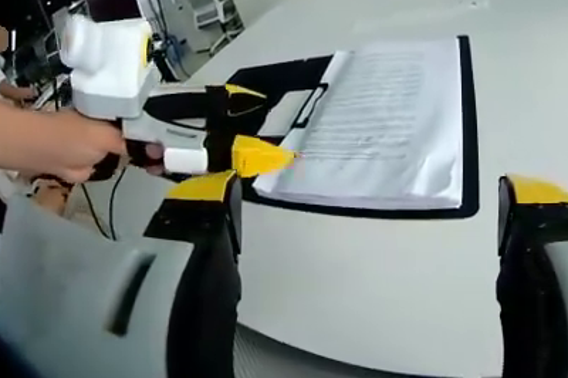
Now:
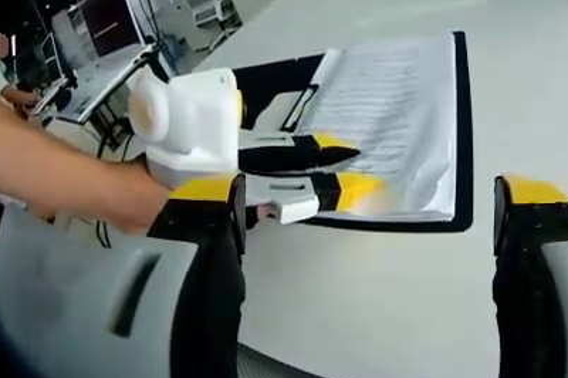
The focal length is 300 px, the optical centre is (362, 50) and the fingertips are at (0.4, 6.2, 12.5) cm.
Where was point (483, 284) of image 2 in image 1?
[487, 278]
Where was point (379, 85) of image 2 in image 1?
[386, 85]
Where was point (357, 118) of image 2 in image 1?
[365, 113]
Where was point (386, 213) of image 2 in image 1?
[395, 201]
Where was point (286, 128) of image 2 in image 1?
[297, 124]
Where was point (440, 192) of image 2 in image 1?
[447, 182]
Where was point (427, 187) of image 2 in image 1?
[433, 178]
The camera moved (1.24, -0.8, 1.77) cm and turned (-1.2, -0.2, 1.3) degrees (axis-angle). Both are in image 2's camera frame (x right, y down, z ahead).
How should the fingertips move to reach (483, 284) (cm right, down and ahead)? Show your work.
Match in image 1: (487, 278)
Lens distortion: too large to triangulate
Depth ≈ 14.4 cm
Right of the camera ≈ 8.1 cm
Down from the camera ≈ 15.8 cm
Offset = (right, down, depth) − fingertips = (8.1, 15.8, 14.4) − (0.4, 6.2, 12.5) = (7.7, 9.6, 1.9) cm
Between the fingers? no
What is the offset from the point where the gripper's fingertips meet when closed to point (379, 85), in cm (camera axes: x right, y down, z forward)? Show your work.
Match in image 1: (386, 85)
Lens distortion: small
With the camera's turn undone = (386, 85) rotated by (1.2, 0.2, -1.3) degrees = (388, 78)
Shift in x = 388 − 379 = 9 px, too small to triangulate
Depth ≈ 38.1 cm
Right of the camera = (x − centre x) × depth / focal length = (379 − 362) × 38.1 / 300 = 2.2 cm
Down from the camera = (y − centre y) × depth / focal length = (85 − 50) × 38.1 / 300 = 4.4 cm
Offset = (right, down, depth) − fingertips = (2.2, 4.4, 38.1) − (0.4, 6.2, 12.5) = (1.8, -1.8, 25.6) cm
Between the fingers? no
